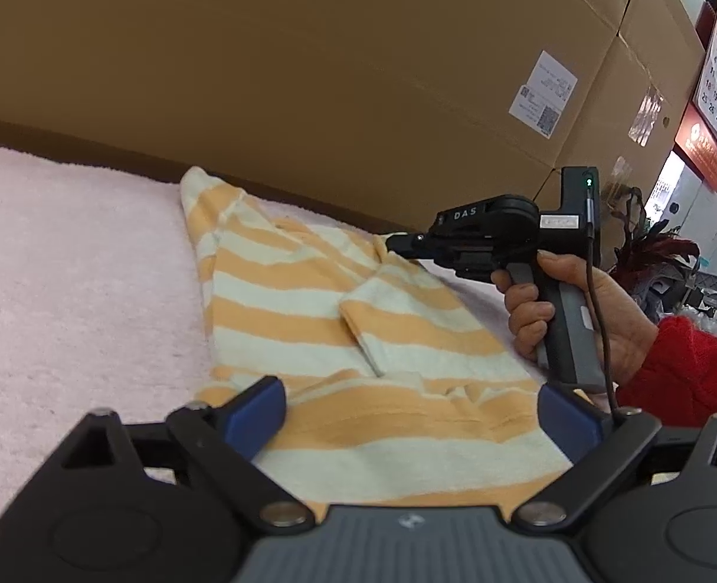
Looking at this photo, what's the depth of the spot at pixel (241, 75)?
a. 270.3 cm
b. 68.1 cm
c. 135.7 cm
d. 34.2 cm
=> d
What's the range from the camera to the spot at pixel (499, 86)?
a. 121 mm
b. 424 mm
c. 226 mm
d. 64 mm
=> b
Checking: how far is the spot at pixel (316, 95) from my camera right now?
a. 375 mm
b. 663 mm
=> a
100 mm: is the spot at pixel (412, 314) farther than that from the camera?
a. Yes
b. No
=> a
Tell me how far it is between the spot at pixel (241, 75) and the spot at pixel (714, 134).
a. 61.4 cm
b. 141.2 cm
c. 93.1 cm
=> c
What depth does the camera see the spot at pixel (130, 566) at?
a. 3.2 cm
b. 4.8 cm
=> b
